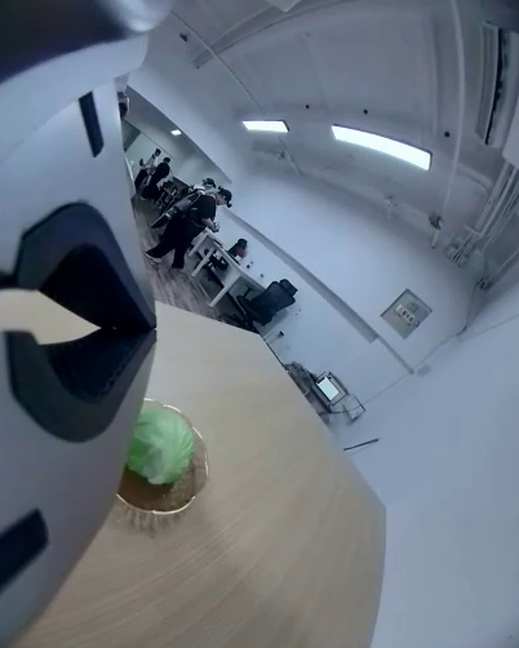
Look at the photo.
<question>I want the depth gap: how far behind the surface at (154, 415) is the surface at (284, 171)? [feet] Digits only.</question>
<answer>11.8</answer>
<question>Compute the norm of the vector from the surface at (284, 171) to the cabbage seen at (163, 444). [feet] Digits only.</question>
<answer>17.1</answer>
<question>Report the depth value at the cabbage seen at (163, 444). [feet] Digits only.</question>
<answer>0.6</answer>
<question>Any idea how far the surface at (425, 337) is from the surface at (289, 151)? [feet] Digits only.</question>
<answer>13.4</answer>
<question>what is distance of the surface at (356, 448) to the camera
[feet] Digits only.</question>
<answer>4.8</answer>
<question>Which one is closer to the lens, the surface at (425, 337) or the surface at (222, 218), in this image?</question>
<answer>surface at (425, 337)</answer>
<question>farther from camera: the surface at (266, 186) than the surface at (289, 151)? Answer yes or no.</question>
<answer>yes</answer>
